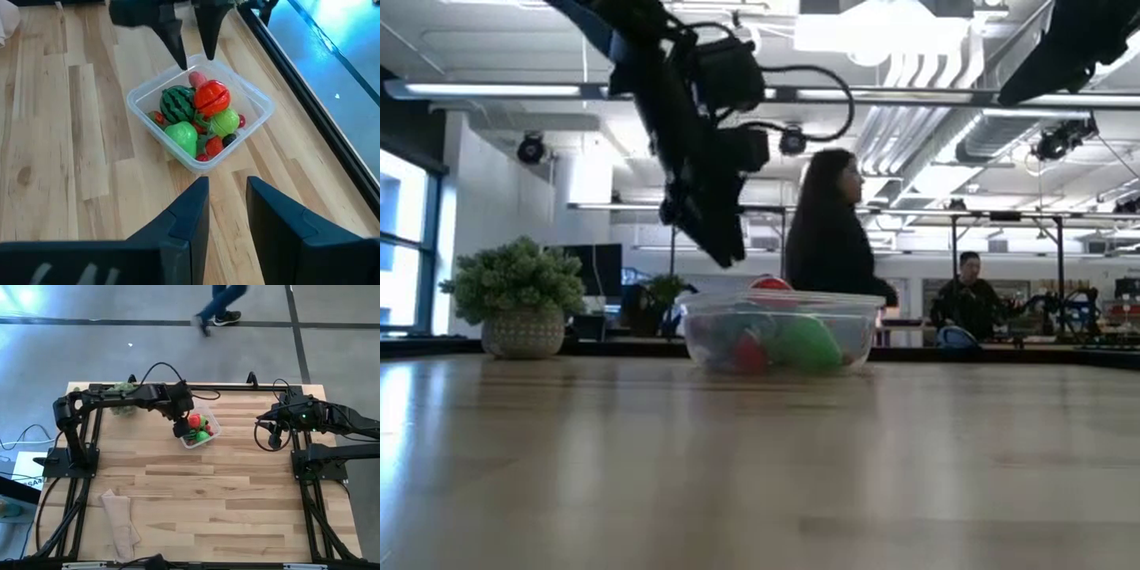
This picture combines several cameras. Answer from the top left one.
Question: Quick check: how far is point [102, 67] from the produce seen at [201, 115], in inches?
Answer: Approximately 9.7 in

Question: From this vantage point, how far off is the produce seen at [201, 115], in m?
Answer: Approximately 0.392 m

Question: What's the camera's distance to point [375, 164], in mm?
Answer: Approximately 1549 mm

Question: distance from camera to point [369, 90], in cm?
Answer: Approximately 193.2 cm

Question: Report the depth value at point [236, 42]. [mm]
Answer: Approximately 588 mm

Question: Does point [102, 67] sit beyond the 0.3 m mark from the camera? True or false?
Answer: True

